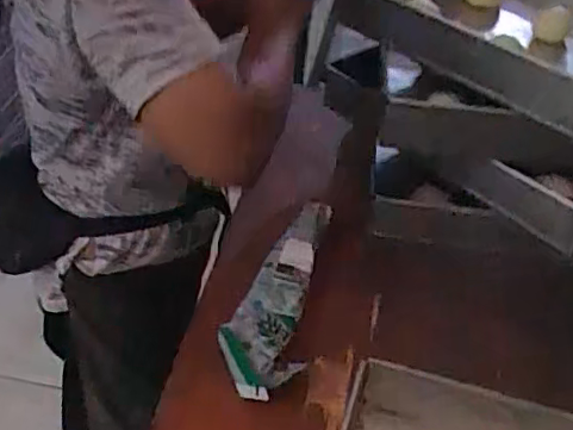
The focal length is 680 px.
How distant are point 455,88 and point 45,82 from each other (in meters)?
0.449

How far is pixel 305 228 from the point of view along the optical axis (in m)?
0.841

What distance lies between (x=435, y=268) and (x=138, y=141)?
0.414 metres

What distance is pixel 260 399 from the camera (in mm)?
656

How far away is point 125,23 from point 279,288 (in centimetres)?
33.6

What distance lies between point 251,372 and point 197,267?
250 mm

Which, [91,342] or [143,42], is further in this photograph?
[91,342]

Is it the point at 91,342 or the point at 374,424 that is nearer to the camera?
the point at 374,424

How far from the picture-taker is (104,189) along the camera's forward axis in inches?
30.12

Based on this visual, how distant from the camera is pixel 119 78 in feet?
1.963

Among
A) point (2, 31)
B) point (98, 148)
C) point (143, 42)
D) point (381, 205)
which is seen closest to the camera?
point (143, 42)

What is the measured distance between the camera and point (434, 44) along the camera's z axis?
0.856 metres

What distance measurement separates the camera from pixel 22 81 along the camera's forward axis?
0.726 metres

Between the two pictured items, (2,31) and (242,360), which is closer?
(242,360)

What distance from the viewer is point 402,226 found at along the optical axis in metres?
0.863

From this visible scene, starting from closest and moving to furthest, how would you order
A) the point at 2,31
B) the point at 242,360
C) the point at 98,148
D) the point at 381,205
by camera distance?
the point at 242,360 → the point at 98,148 → the point at 381,205 → the point at 2,31

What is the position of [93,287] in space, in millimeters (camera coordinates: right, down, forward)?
(-237, 89, 815)

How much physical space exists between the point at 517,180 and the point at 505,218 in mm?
57

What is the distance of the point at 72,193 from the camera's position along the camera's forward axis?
773mm

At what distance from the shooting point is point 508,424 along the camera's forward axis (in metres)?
0.645

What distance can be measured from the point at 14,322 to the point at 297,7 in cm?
123.2

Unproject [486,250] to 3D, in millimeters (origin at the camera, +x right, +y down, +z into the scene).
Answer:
(245, 44, 856)

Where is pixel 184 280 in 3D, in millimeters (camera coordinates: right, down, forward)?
(-131, 83, 852)
